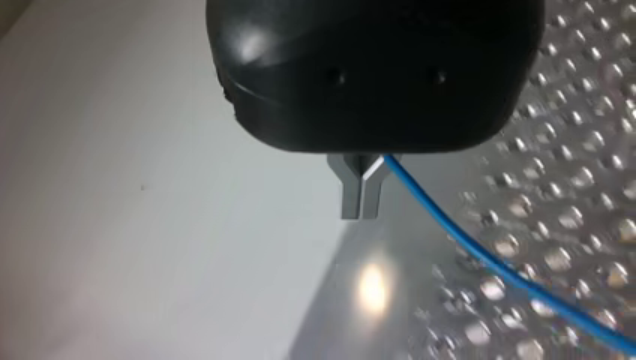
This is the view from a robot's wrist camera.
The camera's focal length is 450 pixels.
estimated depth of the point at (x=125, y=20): 384 mm
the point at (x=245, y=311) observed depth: 222 mm
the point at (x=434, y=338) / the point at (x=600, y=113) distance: 129 mm
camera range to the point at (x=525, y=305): 183 mm
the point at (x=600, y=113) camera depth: 210 mm
